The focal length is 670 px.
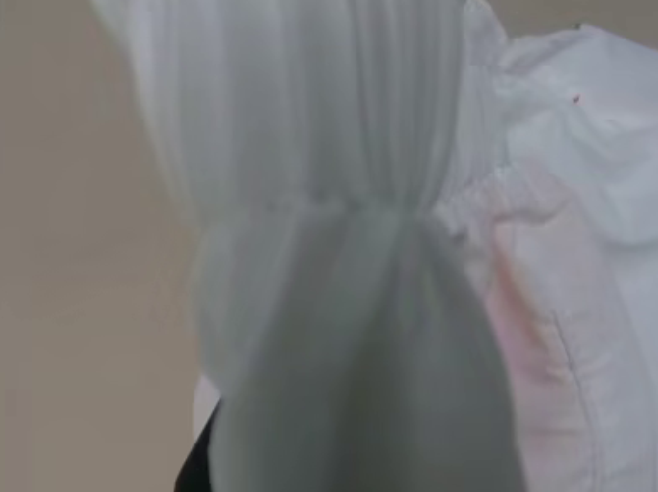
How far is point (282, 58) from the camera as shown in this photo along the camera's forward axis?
8.6 cm

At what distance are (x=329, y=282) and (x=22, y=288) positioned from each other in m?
0.247

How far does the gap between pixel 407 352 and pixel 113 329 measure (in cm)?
21.0

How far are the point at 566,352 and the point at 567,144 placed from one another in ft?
0.248

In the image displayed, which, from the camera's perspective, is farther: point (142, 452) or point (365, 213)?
point (142, 452)

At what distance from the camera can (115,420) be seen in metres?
0.237

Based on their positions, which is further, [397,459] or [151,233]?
[151,233]

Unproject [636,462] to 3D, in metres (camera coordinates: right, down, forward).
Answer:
(0.080, 0.057, 0.179)

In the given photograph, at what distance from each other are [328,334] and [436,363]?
0.041 feet

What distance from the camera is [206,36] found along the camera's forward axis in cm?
7.5

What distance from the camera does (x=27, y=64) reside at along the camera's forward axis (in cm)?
37.4

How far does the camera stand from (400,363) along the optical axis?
7.3cm

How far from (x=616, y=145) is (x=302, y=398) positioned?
19.4cm

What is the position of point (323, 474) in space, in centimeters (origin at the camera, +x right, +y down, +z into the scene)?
(-0.1, 2.4, 6.8)

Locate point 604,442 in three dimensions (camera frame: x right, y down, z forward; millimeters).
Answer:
(73, 52, 182)

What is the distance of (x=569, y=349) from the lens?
19.4 centimetres

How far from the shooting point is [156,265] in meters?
0.273

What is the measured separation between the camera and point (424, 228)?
83 mm

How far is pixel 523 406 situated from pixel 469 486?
125 millimetres

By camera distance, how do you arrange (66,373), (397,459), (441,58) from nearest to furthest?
(397,459) < (441,58) < (66,373)

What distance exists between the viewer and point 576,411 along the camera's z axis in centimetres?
18.6

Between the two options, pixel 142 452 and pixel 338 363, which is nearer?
pixel 338 363

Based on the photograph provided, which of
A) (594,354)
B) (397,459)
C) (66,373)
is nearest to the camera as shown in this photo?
(397,459)
